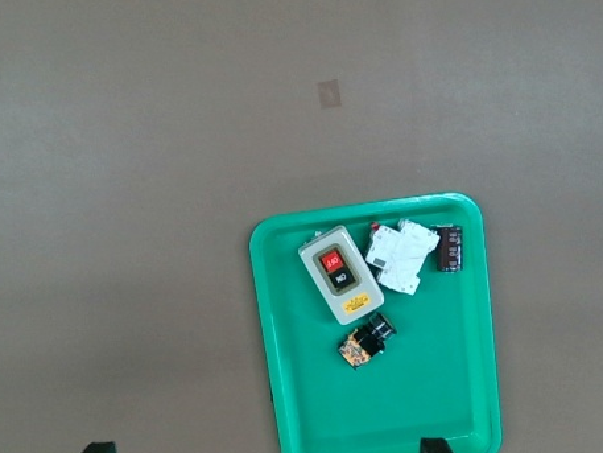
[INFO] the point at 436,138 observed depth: 58.7 centimeters
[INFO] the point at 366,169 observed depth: 59.1 centimeters
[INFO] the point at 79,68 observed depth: 58.4 centimeters
